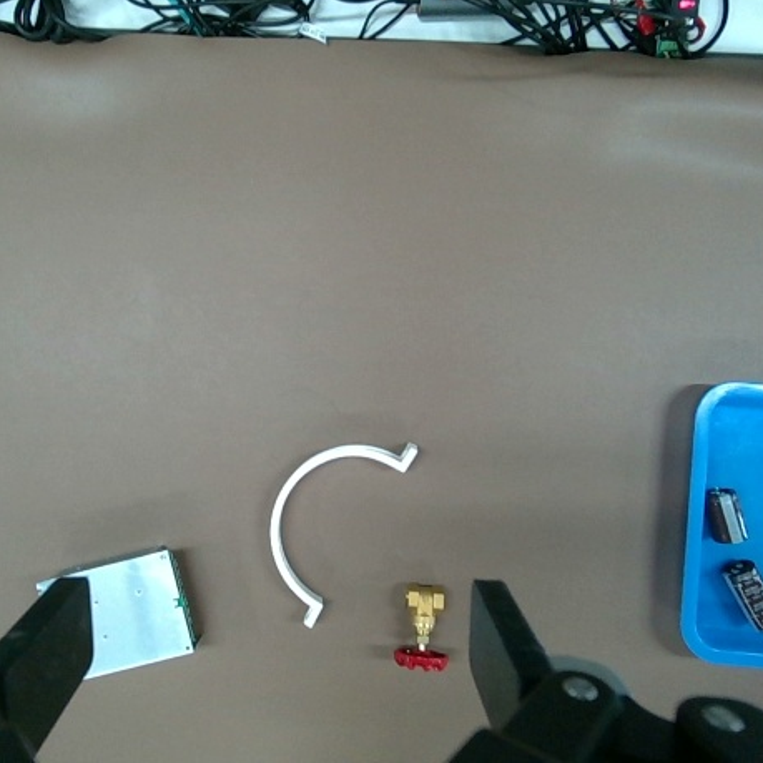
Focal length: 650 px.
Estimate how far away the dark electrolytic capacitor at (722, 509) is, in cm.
58.2
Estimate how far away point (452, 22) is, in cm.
64.8
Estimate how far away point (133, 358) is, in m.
0.641
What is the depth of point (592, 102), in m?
0.640
